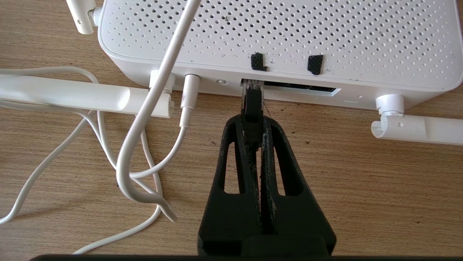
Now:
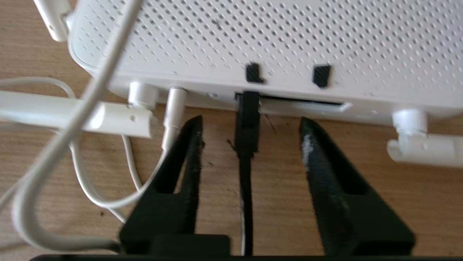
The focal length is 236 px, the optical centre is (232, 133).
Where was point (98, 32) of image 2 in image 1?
[125, 26]
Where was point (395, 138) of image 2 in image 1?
[379, 119]
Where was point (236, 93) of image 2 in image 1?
[242, 80]
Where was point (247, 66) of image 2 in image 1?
[253, 56]
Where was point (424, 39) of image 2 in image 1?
[401, 34]
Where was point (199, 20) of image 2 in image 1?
[211, 16]
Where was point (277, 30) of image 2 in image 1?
[277, 25]
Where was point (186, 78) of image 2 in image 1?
[200, 66]
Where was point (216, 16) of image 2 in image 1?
[226, 13]
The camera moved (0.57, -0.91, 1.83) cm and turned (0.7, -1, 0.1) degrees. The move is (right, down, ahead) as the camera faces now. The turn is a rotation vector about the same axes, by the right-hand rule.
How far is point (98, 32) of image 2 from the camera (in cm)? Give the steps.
In image 1: (125, 26)
Lens distortion: small
Corrected for the turn = (125, 26) rotated by (-0.7, 1, -0.1) degrees = (130, 30)
Disparity in x = 130 - 98 = 32 px
Pixels from centre = 130 - 232 = -102 px
Depth = (focal length * move right - pixels from centre * move ahead) / disparity = (236 * 0.57 - (-102) * 1.83) / 32 = (134.52 - (-186.66)) / 32 = 321.18 / 32 = 10.0 cm
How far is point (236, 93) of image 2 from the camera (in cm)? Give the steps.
In image 1: (242, 80)
Lens distortion: small
Corrected for the turn = (242, 80) rotated by (-0.7, 1, -0.1) degrees = (246, 83)
Disparity in x = 246 - 236 = 10 px
Pixels from centre = 246 - 232 = 14 px
Depth = (focal length * move right - pixels from centre * move ahead) / disparity = (236 * 0.57 - 14 * 1.83) / 10 = (134.52 - 25.62) / 10 = 108.9 / 10 = 10.9 cm
